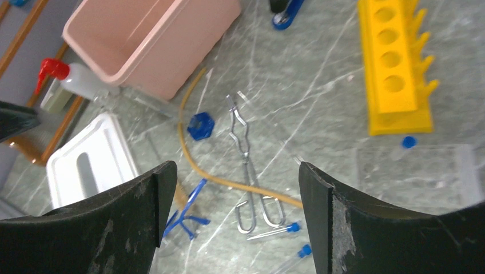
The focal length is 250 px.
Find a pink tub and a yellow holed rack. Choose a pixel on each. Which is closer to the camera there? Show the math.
Pink tub: pixel (154, 29), depth ≈ 36.9 cm
Yellow holed rack: pixel (400, 91), depth ≈ 28.2 cm
Compare the depths: 28.2 < 36.9
Answer: yellow holed rack
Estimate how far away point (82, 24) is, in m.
0.466
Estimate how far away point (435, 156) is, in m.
0.330
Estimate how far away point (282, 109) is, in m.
0.424
